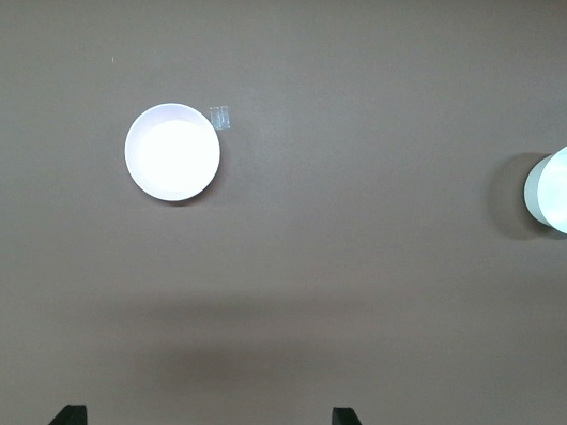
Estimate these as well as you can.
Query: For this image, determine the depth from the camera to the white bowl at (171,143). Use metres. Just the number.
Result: 0.561
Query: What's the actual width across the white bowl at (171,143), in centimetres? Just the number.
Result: 12.3
